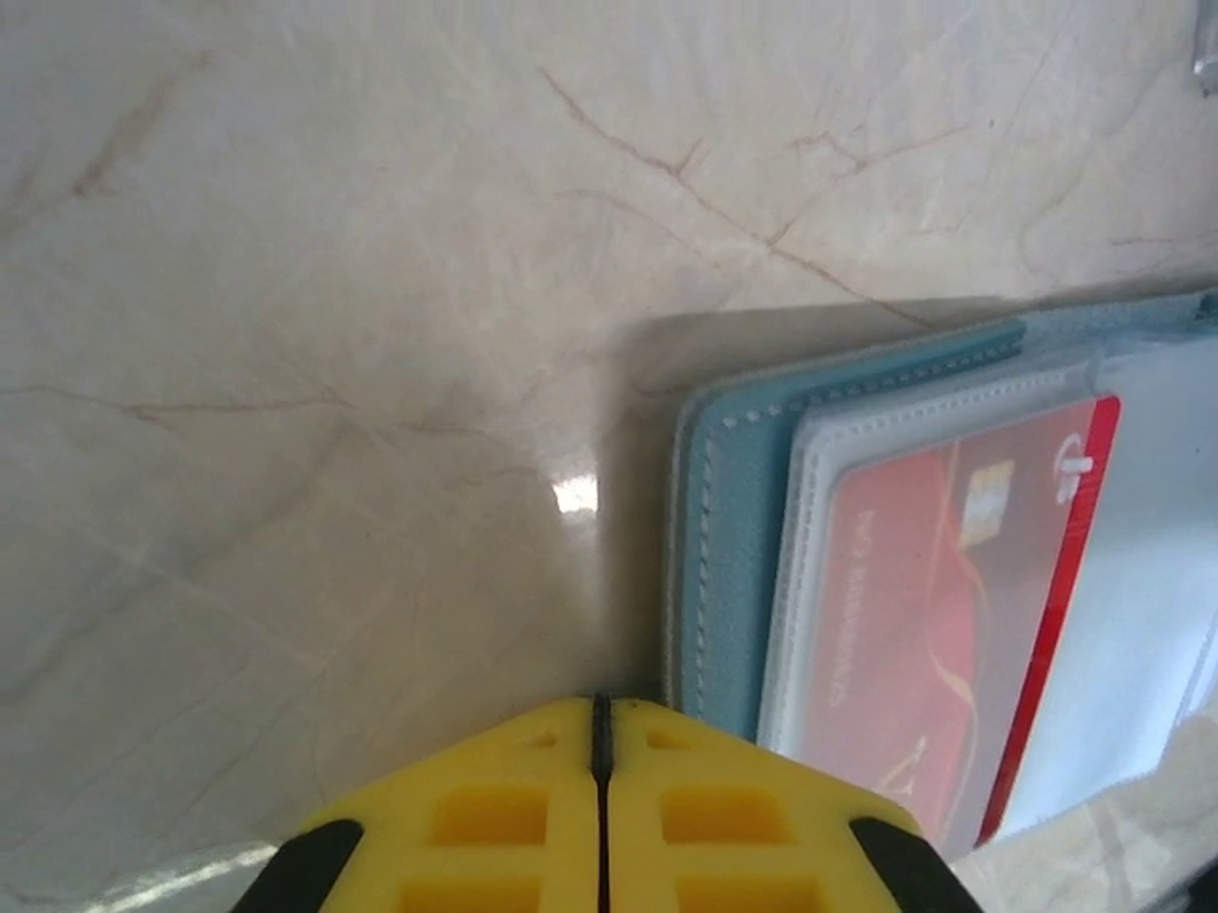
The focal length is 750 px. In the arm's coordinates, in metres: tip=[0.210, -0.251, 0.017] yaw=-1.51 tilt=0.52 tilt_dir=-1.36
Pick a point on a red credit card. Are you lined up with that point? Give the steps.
Red credit card: pixel (958, 537)
Spot straight below the gripper: (595, 730)
Offset right in the picture ≈ 0.043 m
Offset up in the picture ≈ 0.022 m
Picture right, in the arm's axes = (cos(yaw), sin(yaw)) = (cos(-1.51), sin(-1.51)) = (0.061, -0.998)
Picture up, in the arm's axes = (-sin(yaw), cos(yaw)) = (0.998, 0.061)
Move = offset right × picture right + offset up × picture up = 0.043 × (0.061, -0.998) + 0.022 × (0.998, 0.061) = (0.025, -0.042) m
New position = tip + move = (0.210, -0.251) + (0.025, -0.042) = (0.235, -0.293) m
Distance to move = √(0.025² + (-0.042)²) = 0.049 m
Lined up (within 0.02 m)? 0.049 ≥ 0.02, so no
